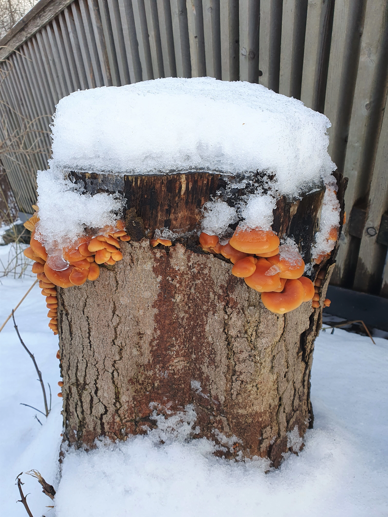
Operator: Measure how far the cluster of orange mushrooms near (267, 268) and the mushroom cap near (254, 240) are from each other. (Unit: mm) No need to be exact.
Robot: approximately 35 millimetres
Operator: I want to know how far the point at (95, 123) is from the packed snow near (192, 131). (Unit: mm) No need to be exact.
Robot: approximately 106 millimetres
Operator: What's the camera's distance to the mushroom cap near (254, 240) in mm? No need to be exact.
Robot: approximately 426 millimetres
